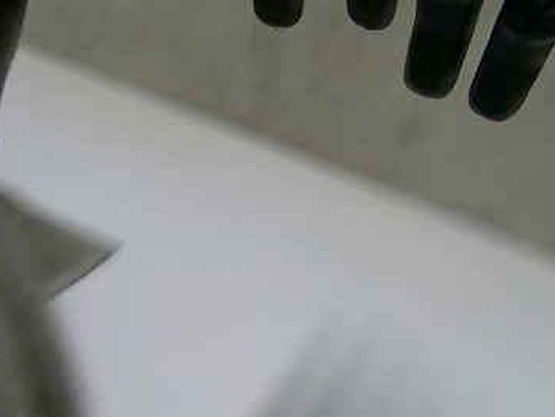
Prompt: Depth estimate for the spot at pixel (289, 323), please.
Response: Looks like 0.425 m.

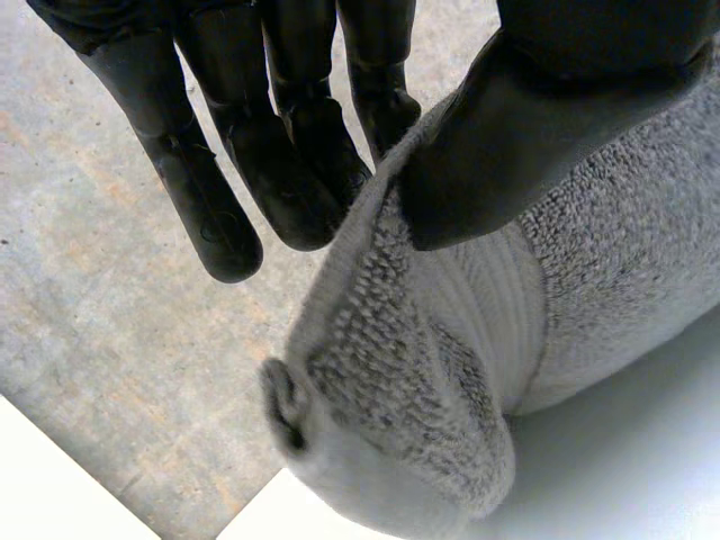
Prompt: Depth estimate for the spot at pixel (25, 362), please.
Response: Looks like 0.547 m.

